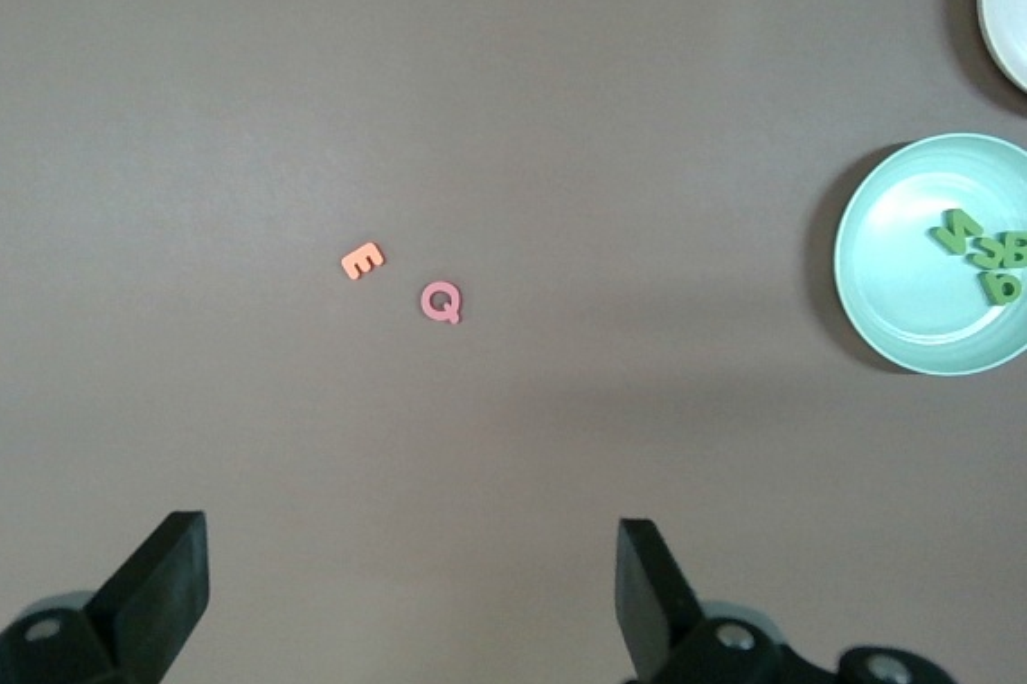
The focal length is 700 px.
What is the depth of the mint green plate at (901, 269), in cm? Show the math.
Physical size ≈ 19.3 cm
Opposite edges: (929, 137), (929, 373)
Size in the image = 373 − 137 = 236 px
Distance from the camera = focal length × physical size ÷ size in the image = 700 × 19.3 ÷ 236 = 57.2 cm
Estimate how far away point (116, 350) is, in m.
0.60
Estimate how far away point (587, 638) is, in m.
0.61
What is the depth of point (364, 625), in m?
0.61
